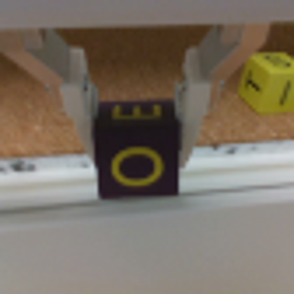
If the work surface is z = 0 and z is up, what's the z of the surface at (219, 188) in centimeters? About 0.0cm
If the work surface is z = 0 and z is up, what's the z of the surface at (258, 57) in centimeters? About 4.2cm
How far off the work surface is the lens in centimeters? About 15.4cm
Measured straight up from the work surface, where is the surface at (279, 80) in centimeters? About 3.7cm
